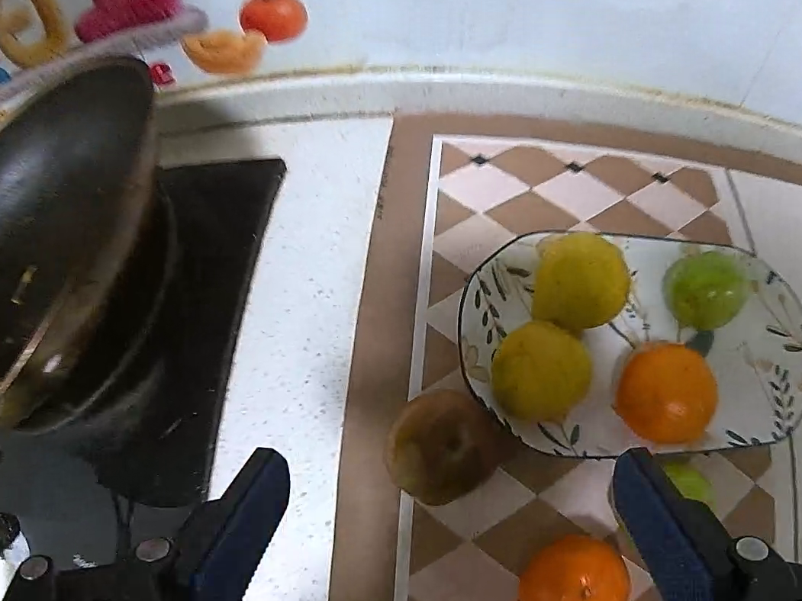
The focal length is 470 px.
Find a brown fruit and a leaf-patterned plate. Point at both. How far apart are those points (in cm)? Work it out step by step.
Brown fruit: pixel (442, 448), depth ≈ 23.2 cm
Leaf-patterned plate: pixel (793, 370), depth ≈ 28.2 cm
Gap in the image plane ≈ 26.4 cm
Depth gap = 28.2 - 23.2 = 5.0 cm
Total distance = √(gap in the image plane² + depth gap²) = √(26.4² + 5.0²) = 26.9 cm
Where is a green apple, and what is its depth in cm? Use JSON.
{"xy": [706, 290], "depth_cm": 27.2}
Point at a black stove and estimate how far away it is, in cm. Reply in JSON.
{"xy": [217, 233], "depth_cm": 34.7}
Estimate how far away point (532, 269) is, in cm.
32.0
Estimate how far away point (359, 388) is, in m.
0.30
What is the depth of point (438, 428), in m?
0.24
